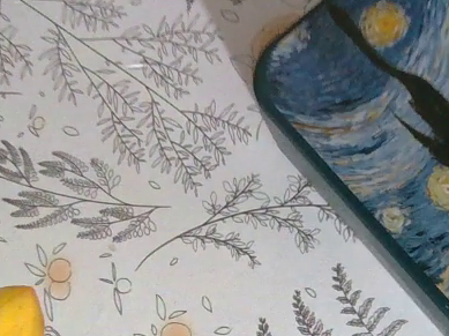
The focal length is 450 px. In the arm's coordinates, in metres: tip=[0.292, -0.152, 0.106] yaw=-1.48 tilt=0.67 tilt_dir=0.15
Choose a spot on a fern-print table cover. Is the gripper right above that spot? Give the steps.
Fern-print table cover: pixel (81, 13)
Where the gripper would land: (275, 273)
Gap right in the image ~ -0.091 m
Gap up in the image ~ 0.123 m
Image right, in the arm's axes = (cos(yaw), sin(yaw)) = (cos(-1.48), sin(-1.48)) = (0.091, -0.996)
Image up, in the arm's axes = (-sin(yaw), cos(yaw)) = (0.996, 0.091)
Move = gap right * image right + gap up * image up = -0.091 * (0.091, -0.996) + 0.123 * (0.996, 0.091) = (0.114, 0.102) m
New position = tip + move = (0.292, -0.152) + (0.114, 0.102) = (0.406, -0.050) m
Distance to move = sqrt(0.114**2 + 0.102**2) = 0.153 m
Lined up (within 0.02 m)? 0.153 >= 0.02, so no
